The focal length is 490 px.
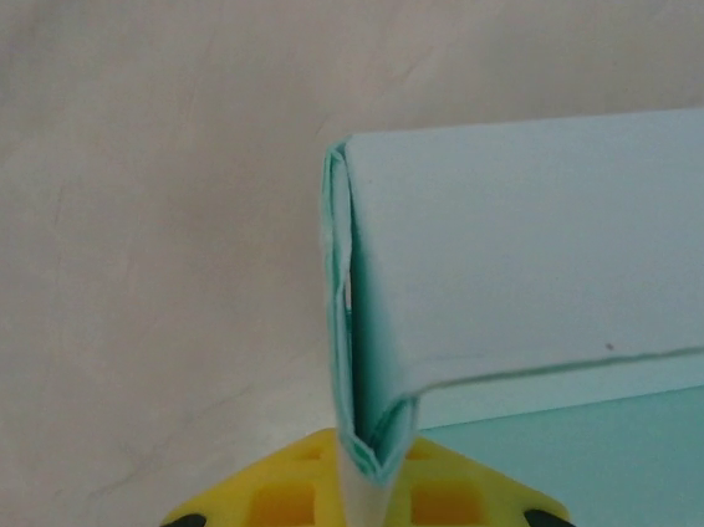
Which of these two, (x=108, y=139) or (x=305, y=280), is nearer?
(x=108, y=139)

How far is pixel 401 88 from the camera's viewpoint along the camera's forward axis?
13.4cm

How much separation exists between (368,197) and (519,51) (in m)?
0.10

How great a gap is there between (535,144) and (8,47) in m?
0.12

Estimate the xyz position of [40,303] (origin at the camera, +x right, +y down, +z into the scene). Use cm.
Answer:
(-8.6, 1.1, 13.4)

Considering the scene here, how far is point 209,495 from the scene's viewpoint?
0.220 feet

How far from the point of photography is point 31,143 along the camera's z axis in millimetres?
122

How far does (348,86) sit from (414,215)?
8.6 cm

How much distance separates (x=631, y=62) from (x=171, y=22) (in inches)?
5.08

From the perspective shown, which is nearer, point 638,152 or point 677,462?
point 638,152

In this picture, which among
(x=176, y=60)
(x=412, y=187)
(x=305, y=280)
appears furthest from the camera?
(x=305, y=280)

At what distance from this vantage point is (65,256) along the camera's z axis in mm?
132

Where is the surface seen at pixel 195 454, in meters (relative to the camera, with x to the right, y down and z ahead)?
(-0.050, 0.062, 0.157)

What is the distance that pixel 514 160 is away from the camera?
0.06 meters

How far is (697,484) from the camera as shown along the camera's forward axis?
125 millimetres

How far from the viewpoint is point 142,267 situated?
0.14 meters

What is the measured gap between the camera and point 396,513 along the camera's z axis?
61 mm

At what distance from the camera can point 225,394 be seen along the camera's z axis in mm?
152

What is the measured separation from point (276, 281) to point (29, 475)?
9.8 cm

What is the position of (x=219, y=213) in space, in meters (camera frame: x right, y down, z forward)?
(-0.036, -0.014, 0.135)

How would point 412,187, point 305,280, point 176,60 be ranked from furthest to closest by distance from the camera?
point 305,280 → point 176,60 → point 412,187

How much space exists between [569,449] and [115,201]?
0.14m

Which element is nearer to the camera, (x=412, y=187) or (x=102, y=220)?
(x=412, y=187)
